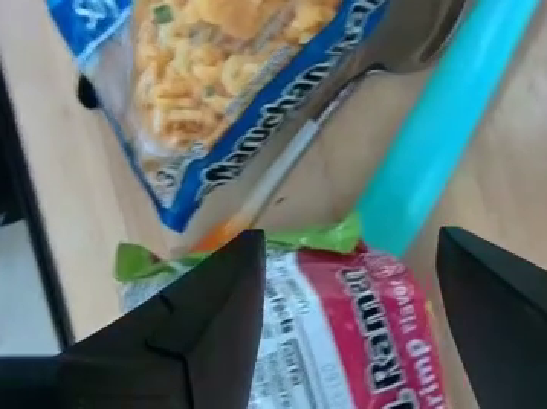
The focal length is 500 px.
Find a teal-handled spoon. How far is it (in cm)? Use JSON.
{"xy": [462, 74], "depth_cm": 12.1}
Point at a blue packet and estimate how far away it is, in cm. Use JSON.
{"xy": [210, 52], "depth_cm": 11.9}
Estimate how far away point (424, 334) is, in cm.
11.6
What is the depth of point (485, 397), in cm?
8.5
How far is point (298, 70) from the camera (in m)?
0.12
